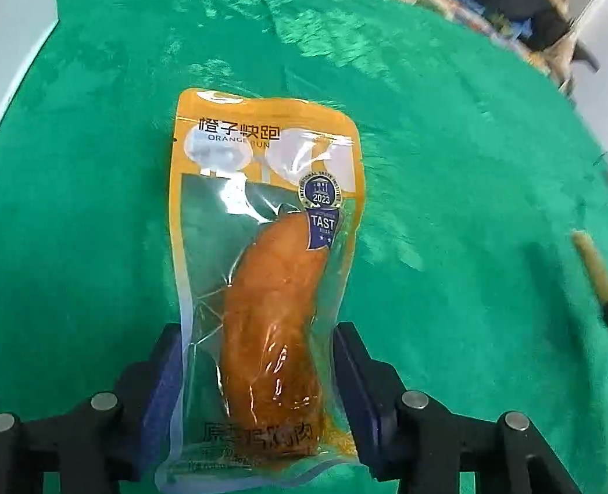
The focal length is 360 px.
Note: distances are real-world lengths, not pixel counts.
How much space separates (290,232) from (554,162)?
0.433 metres

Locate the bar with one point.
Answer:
(595, 271)

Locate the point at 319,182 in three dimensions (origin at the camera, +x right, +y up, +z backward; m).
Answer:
(0.006, 0.022, -0.123)

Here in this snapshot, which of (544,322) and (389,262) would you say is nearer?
(389,262)

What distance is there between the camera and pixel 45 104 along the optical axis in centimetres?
17.3

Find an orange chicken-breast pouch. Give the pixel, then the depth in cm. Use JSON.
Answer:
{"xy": [269, 289], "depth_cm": 10.7}

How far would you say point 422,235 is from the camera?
22.1 cm

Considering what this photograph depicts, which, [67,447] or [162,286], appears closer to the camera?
[67,447]

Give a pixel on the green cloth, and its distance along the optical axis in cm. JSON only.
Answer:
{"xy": [456, 142], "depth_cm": 29.2}

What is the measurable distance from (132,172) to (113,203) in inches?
0.87

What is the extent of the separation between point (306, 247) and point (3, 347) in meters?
0.137

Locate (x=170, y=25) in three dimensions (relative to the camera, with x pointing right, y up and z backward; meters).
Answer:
(-0.108, 0.189, -0.247)

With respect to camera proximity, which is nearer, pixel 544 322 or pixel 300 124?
pixel 300 124

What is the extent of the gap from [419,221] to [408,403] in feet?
0.545

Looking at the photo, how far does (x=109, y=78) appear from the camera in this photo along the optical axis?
0.199 m

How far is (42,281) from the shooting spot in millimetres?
131

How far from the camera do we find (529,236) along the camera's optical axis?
0.884ft

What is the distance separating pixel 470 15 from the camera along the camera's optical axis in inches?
35.66

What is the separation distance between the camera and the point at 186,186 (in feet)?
0.373

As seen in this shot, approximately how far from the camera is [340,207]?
124 mm
